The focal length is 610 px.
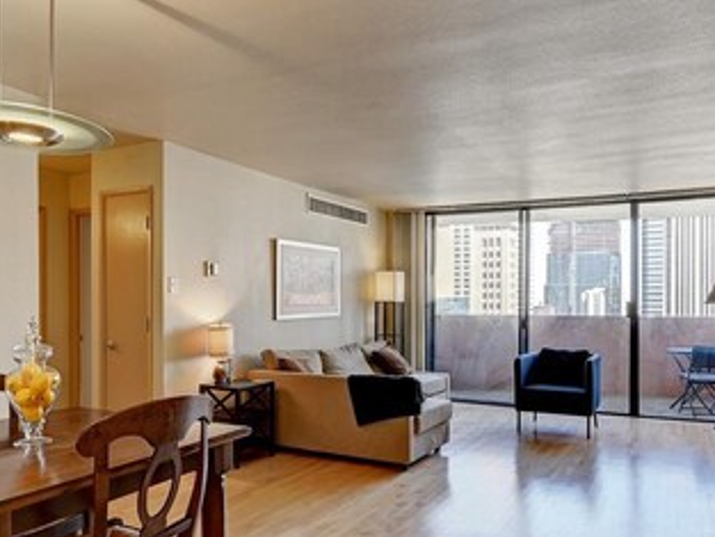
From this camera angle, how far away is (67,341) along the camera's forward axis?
5840 millimetres

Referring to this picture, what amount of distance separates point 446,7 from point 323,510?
2845 millimetres

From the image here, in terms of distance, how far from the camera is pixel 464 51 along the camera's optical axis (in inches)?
117

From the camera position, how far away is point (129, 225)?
5.02 metres

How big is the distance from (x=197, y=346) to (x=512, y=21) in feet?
11.4

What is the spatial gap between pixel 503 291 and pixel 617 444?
2.67 m

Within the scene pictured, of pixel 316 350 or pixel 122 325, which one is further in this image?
pixel 316 350

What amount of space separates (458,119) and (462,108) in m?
0.23

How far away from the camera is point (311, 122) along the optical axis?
4.23 m

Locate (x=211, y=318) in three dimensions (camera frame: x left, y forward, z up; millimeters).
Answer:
(1210, 5160, -439)

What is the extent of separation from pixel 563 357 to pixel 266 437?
2948 mm

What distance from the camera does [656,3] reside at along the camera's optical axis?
2449mm

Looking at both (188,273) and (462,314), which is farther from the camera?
(462,314)

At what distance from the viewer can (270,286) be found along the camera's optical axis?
590cm

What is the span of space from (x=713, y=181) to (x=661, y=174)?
766mm

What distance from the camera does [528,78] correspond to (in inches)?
129

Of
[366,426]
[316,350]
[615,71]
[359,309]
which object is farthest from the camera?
[359,309]

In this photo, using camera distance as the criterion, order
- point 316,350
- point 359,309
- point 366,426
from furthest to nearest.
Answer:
point 359,309, point 316,350, point 366,426

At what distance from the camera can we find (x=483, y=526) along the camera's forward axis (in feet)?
10.9

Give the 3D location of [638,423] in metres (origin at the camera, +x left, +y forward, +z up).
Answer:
(-2.90, 5.99, -1.61)

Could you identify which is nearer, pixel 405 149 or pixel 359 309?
pixel 405 149

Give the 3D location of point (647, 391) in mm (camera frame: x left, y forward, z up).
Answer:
(-3450, 6912, -1473)

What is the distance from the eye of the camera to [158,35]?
2916 mm
